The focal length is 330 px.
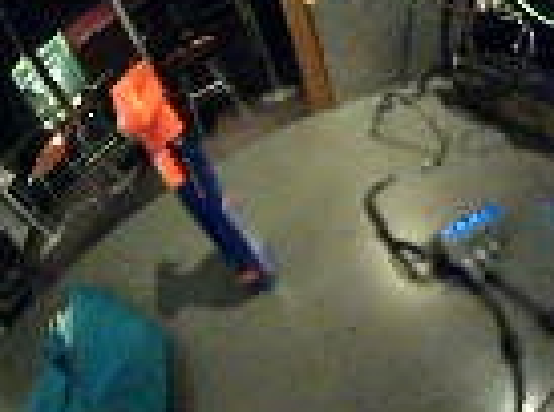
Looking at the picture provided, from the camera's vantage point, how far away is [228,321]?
1.177ft

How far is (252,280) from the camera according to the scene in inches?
14.57

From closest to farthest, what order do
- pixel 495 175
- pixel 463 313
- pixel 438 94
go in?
1. pixel 463 313
2. pixel 495 175
3. pixel 438 94

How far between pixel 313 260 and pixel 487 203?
0.23 metres

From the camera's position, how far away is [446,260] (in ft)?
1.01

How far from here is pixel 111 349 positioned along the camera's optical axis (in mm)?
351

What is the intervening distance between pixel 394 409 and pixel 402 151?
365 mm

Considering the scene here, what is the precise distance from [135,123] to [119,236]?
0.41 meters

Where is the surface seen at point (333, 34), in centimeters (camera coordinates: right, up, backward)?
(8.3, 31.0, -54.2)

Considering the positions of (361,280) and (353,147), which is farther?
(353,147)

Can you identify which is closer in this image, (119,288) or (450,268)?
(450,268)

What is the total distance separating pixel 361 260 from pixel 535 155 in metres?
0.32

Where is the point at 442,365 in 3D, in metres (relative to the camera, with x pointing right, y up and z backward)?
(0.145, -0.136, -0.240)

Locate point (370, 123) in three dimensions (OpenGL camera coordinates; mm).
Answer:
(152, 148, -553)

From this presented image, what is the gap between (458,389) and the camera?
219mm

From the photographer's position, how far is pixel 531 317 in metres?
0.24

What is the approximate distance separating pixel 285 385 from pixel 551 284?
29.5 centimetres

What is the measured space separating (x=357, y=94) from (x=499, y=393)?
0.57 m

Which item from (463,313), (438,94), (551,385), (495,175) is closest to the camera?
(551,385)

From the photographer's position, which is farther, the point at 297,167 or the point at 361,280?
the point at 297,167

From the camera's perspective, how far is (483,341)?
241mm

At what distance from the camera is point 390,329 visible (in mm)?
285

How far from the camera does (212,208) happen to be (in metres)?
0.31
